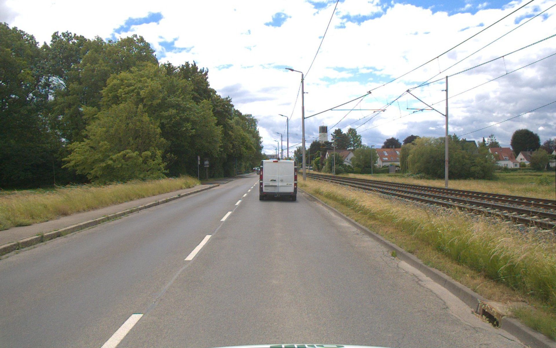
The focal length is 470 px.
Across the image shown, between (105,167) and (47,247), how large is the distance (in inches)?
1361

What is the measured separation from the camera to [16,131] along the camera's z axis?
61223 millimetres

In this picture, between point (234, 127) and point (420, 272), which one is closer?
point (420, 272)

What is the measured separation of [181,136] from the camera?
51.9 m

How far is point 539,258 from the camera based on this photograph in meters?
4.98

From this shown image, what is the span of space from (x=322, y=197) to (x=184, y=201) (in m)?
6.97

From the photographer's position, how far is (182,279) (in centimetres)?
651

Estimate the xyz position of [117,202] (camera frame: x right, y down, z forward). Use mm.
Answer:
(-7359, 1310, 20788)

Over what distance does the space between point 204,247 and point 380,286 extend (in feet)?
13.5

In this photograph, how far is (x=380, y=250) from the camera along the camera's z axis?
29.2 ft

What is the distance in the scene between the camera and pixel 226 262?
25.7ft

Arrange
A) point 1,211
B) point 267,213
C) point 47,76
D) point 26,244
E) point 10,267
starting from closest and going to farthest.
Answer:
point 10,267 → point 26,244 → point 1,211 → point 267,213 → point 47,76

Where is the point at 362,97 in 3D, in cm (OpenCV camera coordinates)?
(634, -557, 3729)

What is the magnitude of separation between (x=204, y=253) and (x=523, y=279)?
5.10 meters

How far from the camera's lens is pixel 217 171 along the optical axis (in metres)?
76.1

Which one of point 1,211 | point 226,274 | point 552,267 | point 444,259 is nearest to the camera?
point 552,267

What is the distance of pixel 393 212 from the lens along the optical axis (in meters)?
10.4

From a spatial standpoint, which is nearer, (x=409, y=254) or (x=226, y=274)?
(x=226, y=274)

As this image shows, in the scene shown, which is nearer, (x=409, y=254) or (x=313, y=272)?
(x=313, y=272)

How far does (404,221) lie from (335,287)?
4.55 meters

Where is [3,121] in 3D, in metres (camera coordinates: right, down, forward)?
(-35.38, -5.97, 59.36)

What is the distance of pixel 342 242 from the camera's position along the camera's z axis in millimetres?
9842

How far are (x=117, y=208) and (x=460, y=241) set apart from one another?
1427 centimetres
